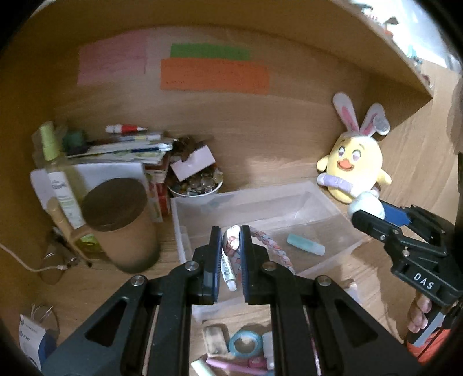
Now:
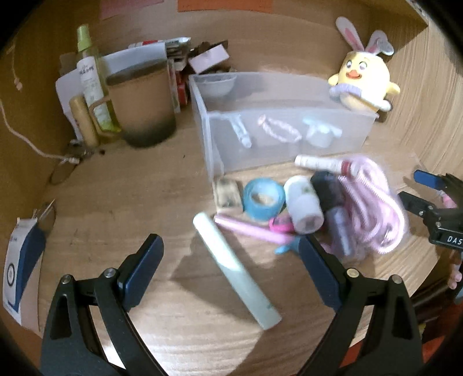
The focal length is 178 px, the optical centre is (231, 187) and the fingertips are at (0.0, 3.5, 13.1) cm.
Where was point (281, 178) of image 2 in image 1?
[262, 318]
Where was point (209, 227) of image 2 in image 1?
[204, 370]
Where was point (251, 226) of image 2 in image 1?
[235, 365]
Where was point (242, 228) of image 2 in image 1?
[228, 367]
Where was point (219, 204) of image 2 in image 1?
[210, 351]
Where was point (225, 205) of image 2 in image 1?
[215, 353]
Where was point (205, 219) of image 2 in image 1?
[200, 364]
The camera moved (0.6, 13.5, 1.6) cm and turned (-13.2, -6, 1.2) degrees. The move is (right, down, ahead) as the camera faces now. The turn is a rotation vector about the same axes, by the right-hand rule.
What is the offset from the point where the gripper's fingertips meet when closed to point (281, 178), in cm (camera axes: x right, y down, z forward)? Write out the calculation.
In image 1: (262, 318)
Lens distortion: too large to triangulate
Depth ≈ 19.7 cm
Right of the camera ≈ 5.7 cm
Down from the camera ≈ -1.0 cm
From the fingertips = (right, down, depth) − fingertips = (5.7, -1.0, 19.7) − (0.0, 3.5, 13.1) = (5.7, -4.5, 6.6) cm
If I closed now, would that point be between the fingertips? no
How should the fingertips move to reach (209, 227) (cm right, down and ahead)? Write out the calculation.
In image 1: (204, 370)
Lens distortion: too large to triangulate
Depth ≈ 13.9 cm
Right of the camera = (x − centre x) × depth / focal length = (209 − 231) × 13.9 / 178 = -1.7 cm
Down from the camera = (y − centre y) × depth / focal length = (227 − 187) × 13.9 / 178 = 3.1 cm
From the fingertips = (right, down, depth) − fingertips = (-1.7, 3.1, 13.9) − (0.0, 3.5, 13.1) = (-1.7, -0.4, 0.8) cm
If I closed now, would that point be between the fingertips? maybe
